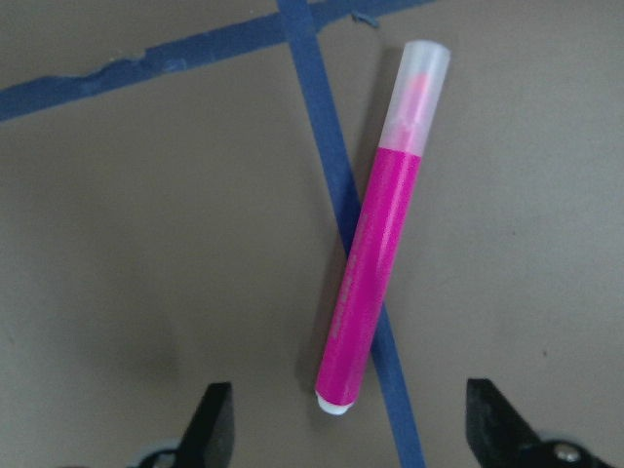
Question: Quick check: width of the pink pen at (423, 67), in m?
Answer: Roughly 0.015m

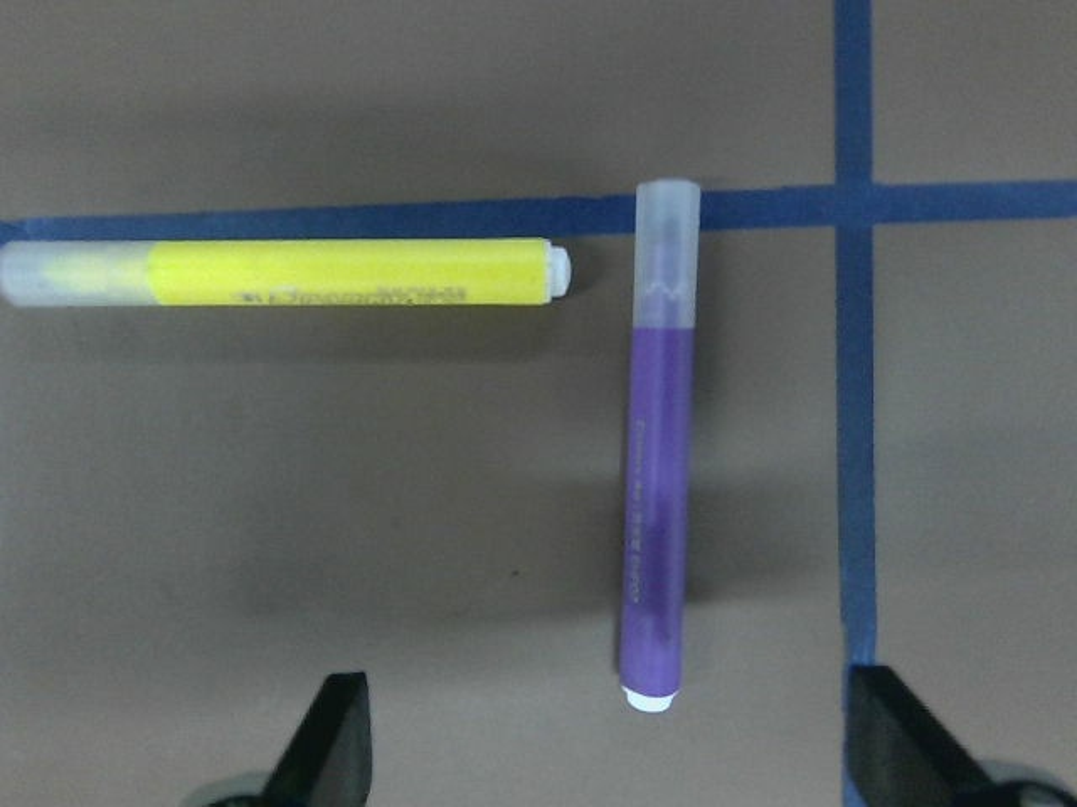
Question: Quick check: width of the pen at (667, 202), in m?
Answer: Roughly 0.015m

